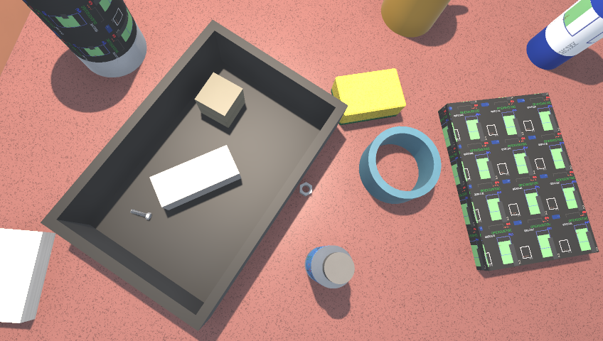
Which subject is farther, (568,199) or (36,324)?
(568,199)

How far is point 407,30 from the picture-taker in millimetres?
534

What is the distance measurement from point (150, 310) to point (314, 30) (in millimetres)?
445

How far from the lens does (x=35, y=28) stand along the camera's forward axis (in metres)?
0.497

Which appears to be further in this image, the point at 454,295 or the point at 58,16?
the point at 454,295

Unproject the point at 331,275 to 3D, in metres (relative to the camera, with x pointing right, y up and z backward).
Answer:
(0.028, -0.101, -0.342)

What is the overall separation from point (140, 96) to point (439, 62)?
0.440 m

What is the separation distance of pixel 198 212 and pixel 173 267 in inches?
2.91

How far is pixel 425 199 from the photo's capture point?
1.611 feet

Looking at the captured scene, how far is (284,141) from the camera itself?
489 mm

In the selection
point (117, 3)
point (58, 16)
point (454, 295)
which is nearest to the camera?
point (58, 16)

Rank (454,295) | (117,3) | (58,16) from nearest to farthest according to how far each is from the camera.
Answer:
(58,16), (117,3), (454,295)

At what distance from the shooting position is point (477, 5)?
57.3 centimetres

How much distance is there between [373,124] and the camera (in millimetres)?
510

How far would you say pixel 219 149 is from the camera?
44.7 cm

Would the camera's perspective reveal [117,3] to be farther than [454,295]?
No

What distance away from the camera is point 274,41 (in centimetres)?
52.6

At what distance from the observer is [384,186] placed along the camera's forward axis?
440 mm

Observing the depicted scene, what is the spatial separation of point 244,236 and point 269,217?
0.081 meters

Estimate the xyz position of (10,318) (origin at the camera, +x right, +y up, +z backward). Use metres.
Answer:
(-0.320, -0.163, -0.390)

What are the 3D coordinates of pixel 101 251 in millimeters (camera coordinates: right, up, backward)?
(-208, -84, -369)

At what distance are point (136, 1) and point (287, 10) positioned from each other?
0.726ft

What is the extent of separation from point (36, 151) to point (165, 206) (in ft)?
0.633
